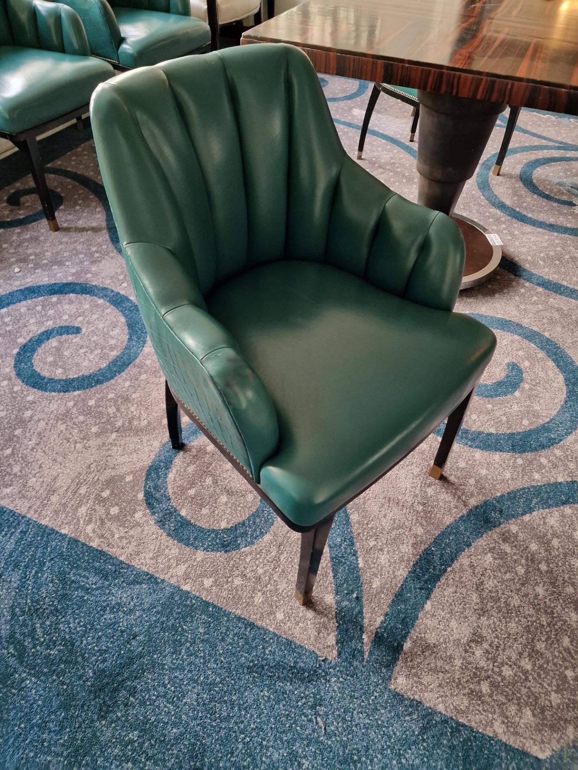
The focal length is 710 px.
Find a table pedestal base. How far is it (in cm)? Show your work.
Location: (455, 166)
Edge pixels: (446, 94), (474, 285)
Span in the image = √((474 − 446)² + (285 − 94)²) = 193 px
Actual span ≈ 48.5 cm
Depth = focal length × actual span ÷ span in the image = 710 × 48.5 ÷ 193 = 178.4 cm
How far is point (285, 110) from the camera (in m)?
1.284
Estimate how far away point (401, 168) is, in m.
2.498
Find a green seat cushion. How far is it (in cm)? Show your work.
Location: (344, 376)
Edge pixels: (256, 268), (424, 469)
Span in the image = √((424 − 256)² + (469 − 268)²) = 262 px
Actual span ≈ 43.7 cm
Depth = focal length × actual span ÷ span in the image = 710 × 43.7 ÷ 262 = 118.4 cm
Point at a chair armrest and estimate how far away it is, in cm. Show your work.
Location: (202, 359)
Edge pixels: (133, 243), (263, 463)
Span in the image = √((263 − 133)² + (463 − 243)²) = 256 px
Actual span ≈ 37.8 cm
Depth = focal length × actual span ÷ span in the image = 710 × 37.8 ÷ 256 = 104.8 cm
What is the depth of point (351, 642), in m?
1.253
